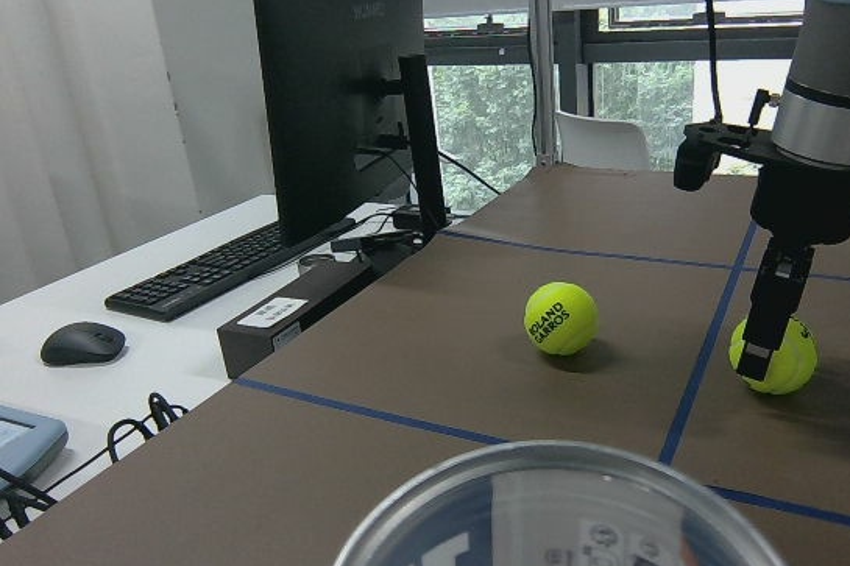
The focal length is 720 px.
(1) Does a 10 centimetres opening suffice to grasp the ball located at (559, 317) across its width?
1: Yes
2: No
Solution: 1
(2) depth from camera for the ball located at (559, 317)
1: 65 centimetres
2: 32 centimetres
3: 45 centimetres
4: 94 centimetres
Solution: 1
